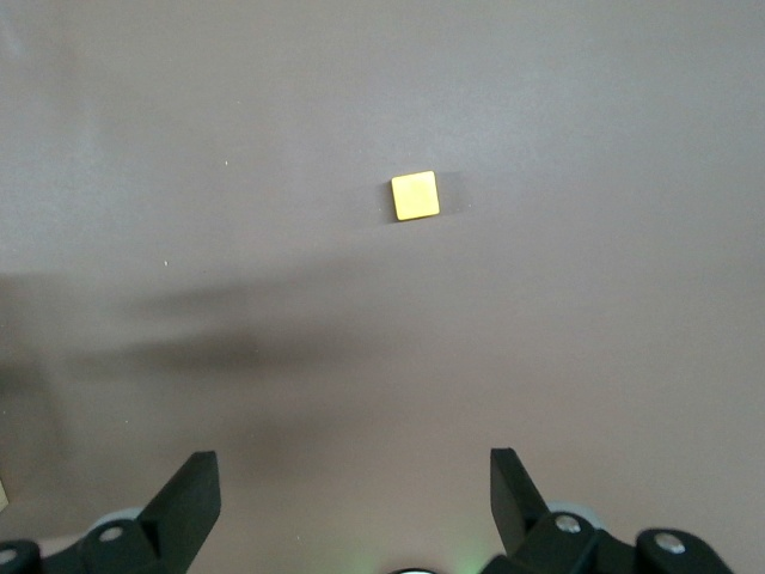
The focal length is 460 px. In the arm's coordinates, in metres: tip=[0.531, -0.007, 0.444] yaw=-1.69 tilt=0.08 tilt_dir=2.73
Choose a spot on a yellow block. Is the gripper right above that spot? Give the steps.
Yellow block: at (415, 196)
Spot straight below the gripper: (381, 268)
Gap right in the image: about 0.041 m
Gap up in the image: about 0.092 m
Image right, in the arm's axes = (cos(yaw), sin(yaw)) = (cos(-1.69), sin(-1.69)) = (-0.119, -0.993)
Image up, in the arm's axes = (-sin(yaw), cos(yaw)) = (0.993, -0.119)
Move = gap right * image right + gap up * image up = 0.041 * (-0.119, -0.993) + 0.092 * (0.993, -0.119) = (0.086, -0.052) m
New position = tip + move = (0.531, -0.007) + (0.086, -0.052) = (0.617, -0.059) m
Distance to move = sqrt(0.086^2 + (-0.052)^2) = 0.100 m
Lined up (within 0.02 m)? 0.100 >= 0.02, so no
